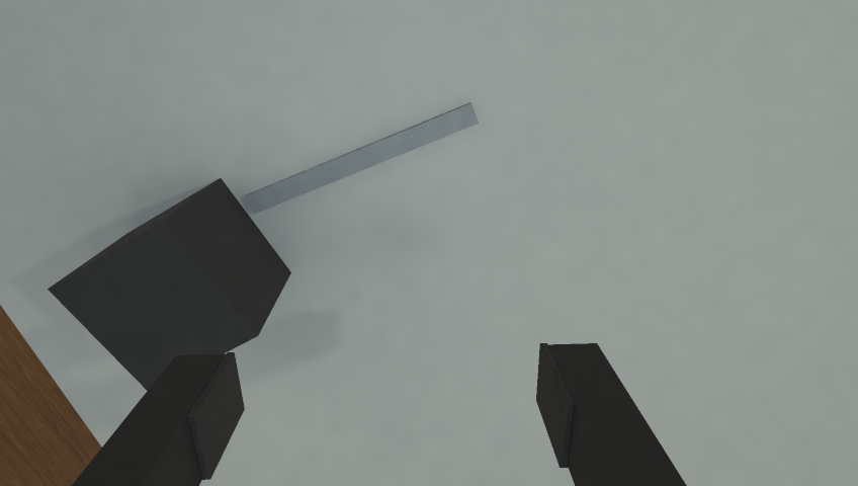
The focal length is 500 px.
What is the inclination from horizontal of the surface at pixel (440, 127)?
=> 0°
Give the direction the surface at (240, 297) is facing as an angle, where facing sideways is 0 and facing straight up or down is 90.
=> 0°
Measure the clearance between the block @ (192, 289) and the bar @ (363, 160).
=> 0.4 centimetres
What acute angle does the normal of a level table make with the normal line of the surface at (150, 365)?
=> 0°
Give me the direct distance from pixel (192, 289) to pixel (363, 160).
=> 8.1 centimetres
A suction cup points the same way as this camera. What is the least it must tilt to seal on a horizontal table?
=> 23°
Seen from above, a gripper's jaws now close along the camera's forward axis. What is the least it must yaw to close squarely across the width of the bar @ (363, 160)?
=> 22°
